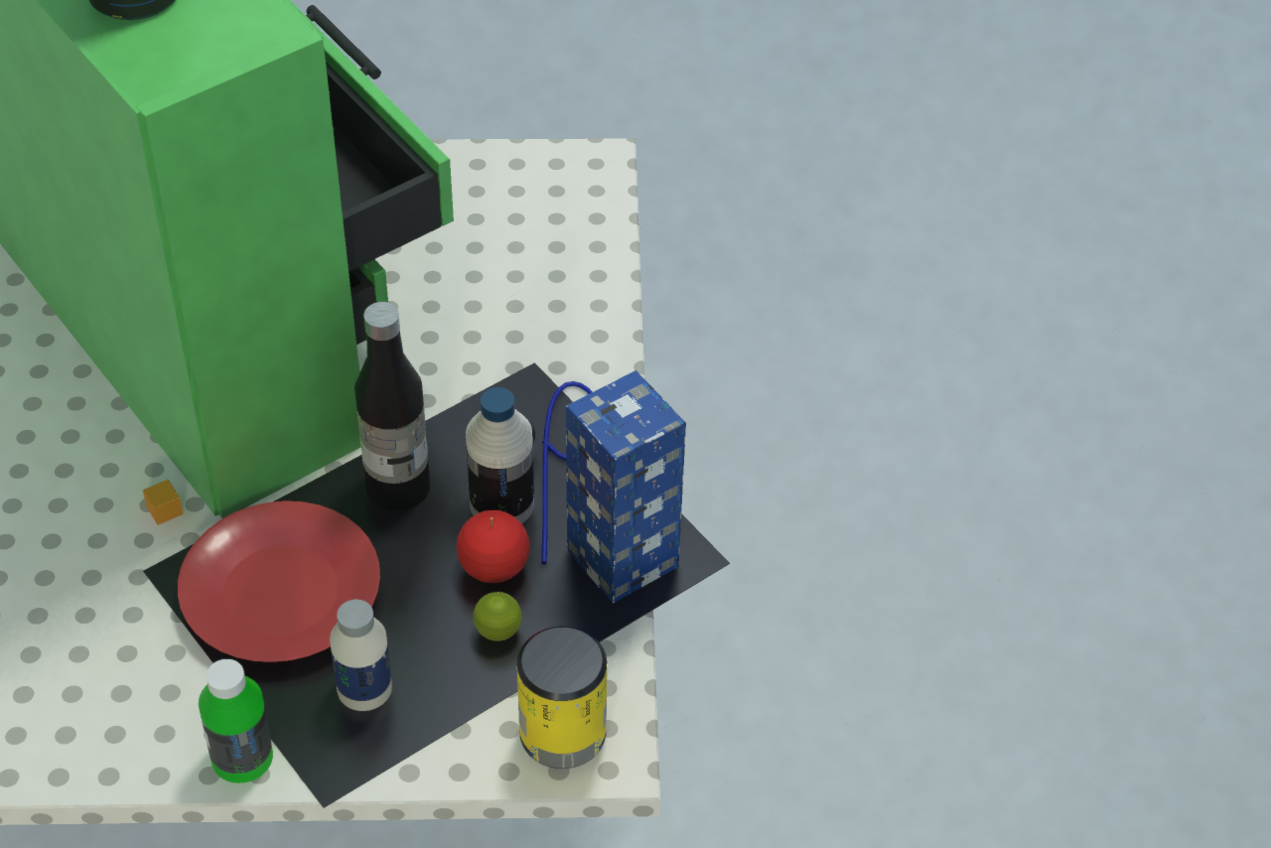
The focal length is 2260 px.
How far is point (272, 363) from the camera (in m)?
1.990
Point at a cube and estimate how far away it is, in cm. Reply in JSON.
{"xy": [163, 501], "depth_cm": 206.5}
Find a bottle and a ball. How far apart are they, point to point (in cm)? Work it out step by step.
Bottle: at (234, 723), depth ≈ 183.7 cm
Ball: at (497, 616), depth ≈ 196.9 cm
Offset in the image plane ≈ 21.9 cm
Depth offset = 196.9 - 183.7 = 13.2 cm
Total distance = √(offset in the image plane² + depth offset²) = √(21.9² + 13.2²) = 25.6 cm
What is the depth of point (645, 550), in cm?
200.3
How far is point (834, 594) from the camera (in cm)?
306.1
